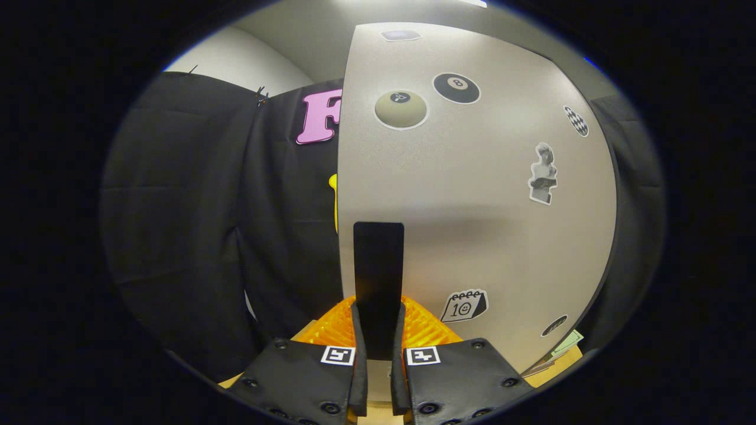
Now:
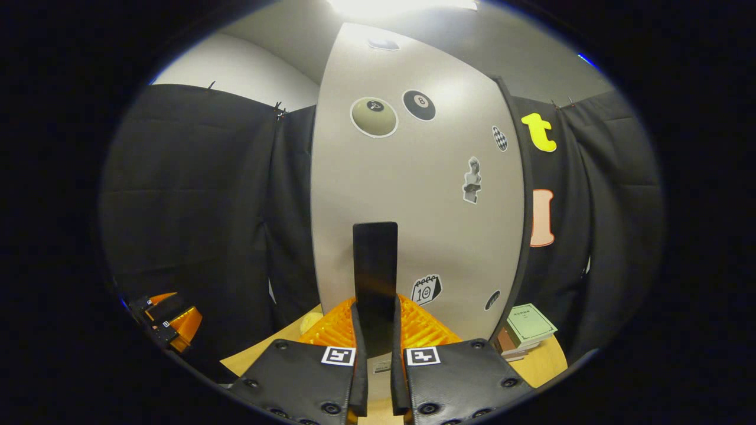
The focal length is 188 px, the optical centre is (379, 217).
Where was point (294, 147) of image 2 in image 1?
[272, 138]
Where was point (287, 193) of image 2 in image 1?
[261, 192]
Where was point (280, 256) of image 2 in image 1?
[255, 266]
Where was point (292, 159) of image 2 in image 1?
[269, 151]
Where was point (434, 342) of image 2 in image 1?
on the gripper
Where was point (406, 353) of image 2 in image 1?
on the gripper
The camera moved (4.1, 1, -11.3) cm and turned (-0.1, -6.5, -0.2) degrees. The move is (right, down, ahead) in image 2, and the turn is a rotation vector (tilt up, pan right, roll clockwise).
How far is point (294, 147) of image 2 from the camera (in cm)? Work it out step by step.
Match in image 1: (272, 138)
Lens distortion: too large to triangulate
Depth by eye: about 70.9 cm
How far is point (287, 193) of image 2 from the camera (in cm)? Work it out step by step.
Match in image 1: (261, 192)
Lens distortion: too large to triangulate
Depth by eye: about 74.4 cm
